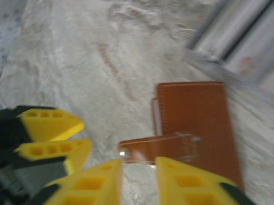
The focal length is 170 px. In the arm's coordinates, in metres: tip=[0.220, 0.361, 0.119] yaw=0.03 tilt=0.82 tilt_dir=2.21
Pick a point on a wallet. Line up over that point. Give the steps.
Wallet: at (199, 115)
Where the gripper would land: (166, 157)
Gap right in the image ≈ 0.022 m
Gap up in the image ≈ 0.032 m
Image right, in the arm's axes = (cos(yaw), sin(yaw)) = (cos(0.03), sin(0.03)) = (1.000, 0.030)
Image up, in the arm's axes = (-sin(yaw), cos(yaw)) = (-0.030, 1.000)
Move = gap right × image right + gap up × image up = 0.022 × (1.000, 0.030) + 0.032 × (-0.030, 1.000) = (0.021, 0.033) m
Target = tip + move = (0.220, 0.361) + (0.021, 0.033) = (0.241, 0.394) m
Length of the move = √(0.021² + 0.033²) = 0.039 m
Already lined up (within 0.02 m)? 0.039 ≥ 0.02, so no
